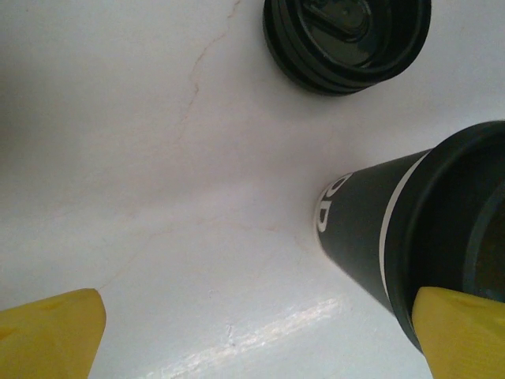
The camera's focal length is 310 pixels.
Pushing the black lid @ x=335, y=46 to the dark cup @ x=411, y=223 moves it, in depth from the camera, closer
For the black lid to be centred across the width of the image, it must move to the left.
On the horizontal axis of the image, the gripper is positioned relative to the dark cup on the left.
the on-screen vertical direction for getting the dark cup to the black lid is up
